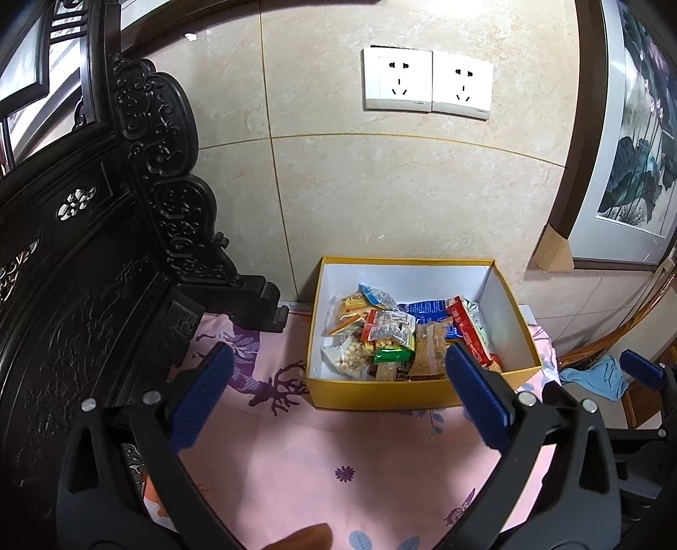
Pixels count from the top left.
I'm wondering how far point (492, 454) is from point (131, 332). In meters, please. ~0.580 m
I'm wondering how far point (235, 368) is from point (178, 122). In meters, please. ~0.386 m
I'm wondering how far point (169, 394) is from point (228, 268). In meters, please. ~0.332 m
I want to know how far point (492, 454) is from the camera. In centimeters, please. ~26.7 cm
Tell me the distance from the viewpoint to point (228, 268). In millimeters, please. ~377 mm
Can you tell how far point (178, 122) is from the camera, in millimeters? ~225 mm
